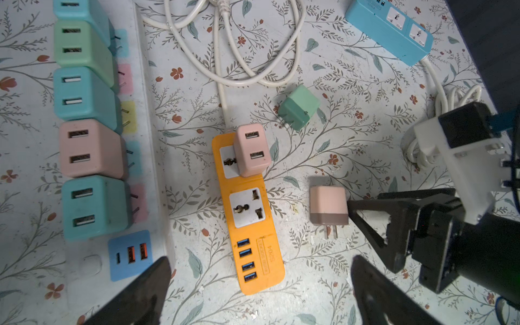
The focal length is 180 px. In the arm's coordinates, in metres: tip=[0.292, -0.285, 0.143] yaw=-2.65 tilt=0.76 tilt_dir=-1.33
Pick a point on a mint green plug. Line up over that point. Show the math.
Mint green plug: pixel (300, 109)
Going straight down, the gripper lands at: (237, 240)
Offset right in the picture: about 0.078 m
Offset up in the picture: about 0.150 m
Picture right, in the arm's axes = (cos(yaw), sin(yaw)) = (cos(-2.65), sin(-2.65)) = (-0.882, -0.472)
Picture up, in the arm's axes = (-sin(yaw), cos(yaw)) = (0.472, -0.882)
Move = offset right * picture right + offset up * picture up = 0.078 * (-0.882, -0.472) + 0.150 * (0.472, -0.882) = (0.002, -0.169) m
Target = tip + move = (0.292, -0.285) + (0.002, -0.169) = (0.294, -0.454) m
Distance to move = sqrt(0.002^2 + (-0.169)^2) = 0.169 m
Lined up before moving (within 0.02 m)? 0.169 >= 0.02, so no
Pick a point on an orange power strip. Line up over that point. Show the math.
Orange power strip: pixel (247, 213)
Going straight down, the gripper lands at: (237, 240)
Offset right in the picture: about 0.010 m
Offset up in the picture: about 0.025 m
Picture right, in the arm's axes = (cos(yaw), sin(yaw)) = (cos(-2.65), sin(-2.65)) = (-0.882, -0.472)
Picture up, in the arm's axes = (-sin(yaw), cos(yaw)) = (0.472, -0.882)
Move = offset right * picture right + offset up * picture up = 0.010 * (-0.882, -0.472) + 0.025 * (0.472, -0.882) = (0.003, -0.027) m
Target = tip + move = (0.292, -0.285) + (0.003, -0.027) = (0.295, -0.312) m
Distance to move = sqrt(0.003^2 + (-0.027)^2) = 0.027 m
Lined up before moving (within 0.02 m)? 0.027 >= 0.02, so no
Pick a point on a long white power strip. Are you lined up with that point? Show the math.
Long white power strip: pixel (142, 84)
Going straight down, the gripper lands at: (237, 240)
Offset right in the picture: about -0.109 m
Offset up in the picture: about 0.154 m
Picture right, in the arm's axes = (cos(yaw), sin(yaw)) = (cos(-2.65), sin(-2.65)) = (-0.882, -0.472)
Picture up, in the arm's axes = (-sin(yaw), cos(yaw)) = (0.472, -0.882)
Move = offset right * picture right + offset up * picture up = -0.109 * (-0.882, -0.472) + 0.154 * (0.472, -0.882) = (0.169, -0.084) m
Target = tip + move = (0.292, -0.285) + (0.169, -0.084) = (0.461, -0.369) m
Distance to move = sqrt(0.169^2 + (-0.084)^2) = 0.189 m
Lined up (within 0.02 m)? 0.189 >= 0.02, so no
